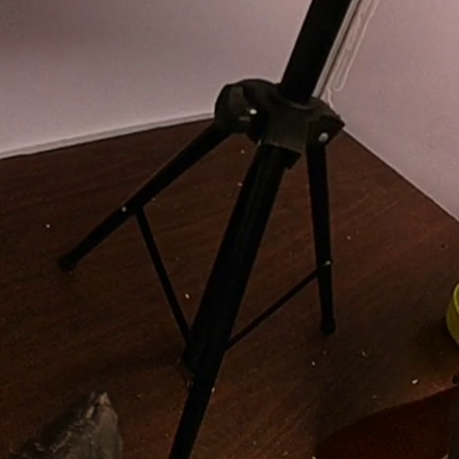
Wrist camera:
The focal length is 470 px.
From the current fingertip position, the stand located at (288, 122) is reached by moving 0.1 cm right, 1.2 cm up and 16.8 cm forward.
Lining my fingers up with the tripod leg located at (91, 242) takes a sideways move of 17.7 cm left.
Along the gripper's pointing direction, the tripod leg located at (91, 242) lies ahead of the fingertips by 28.2 cm.
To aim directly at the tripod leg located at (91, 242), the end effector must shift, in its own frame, down.
